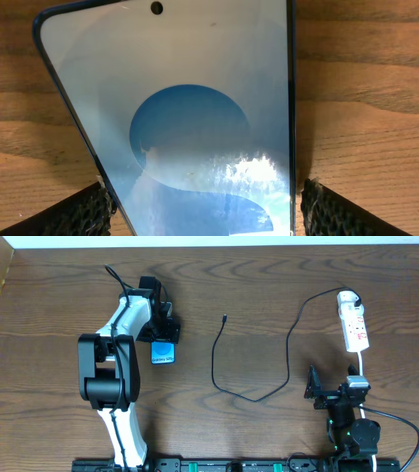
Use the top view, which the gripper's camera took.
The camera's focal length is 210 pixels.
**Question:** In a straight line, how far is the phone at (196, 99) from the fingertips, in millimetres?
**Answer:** Close to 45 millimetres.

